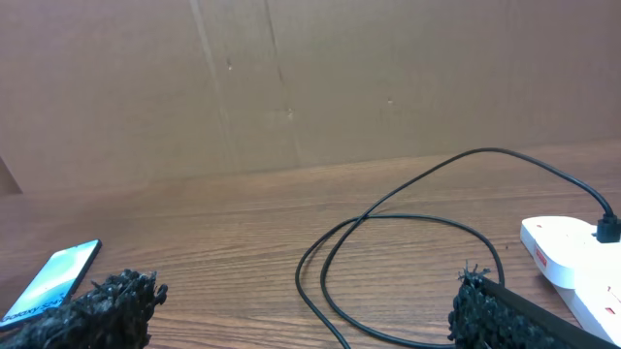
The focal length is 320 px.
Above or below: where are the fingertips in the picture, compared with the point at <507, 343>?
In the picture, the fingertips are above the point at <507, 343>.

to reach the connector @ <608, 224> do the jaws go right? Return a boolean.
True

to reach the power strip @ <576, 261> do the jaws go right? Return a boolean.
True

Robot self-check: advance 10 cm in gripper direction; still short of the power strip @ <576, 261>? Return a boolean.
True

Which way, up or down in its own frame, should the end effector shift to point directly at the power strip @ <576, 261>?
It's down.

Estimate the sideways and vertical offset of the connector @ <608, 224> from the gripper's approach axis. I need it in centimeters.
It's 24.0 cm right and 7.0 cm down in the gripper's frame.

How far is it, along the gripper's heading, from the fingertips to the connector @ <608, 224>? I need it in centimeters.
It's 14.0 cm.

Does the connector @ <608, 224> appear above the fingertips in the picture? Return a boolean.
True.

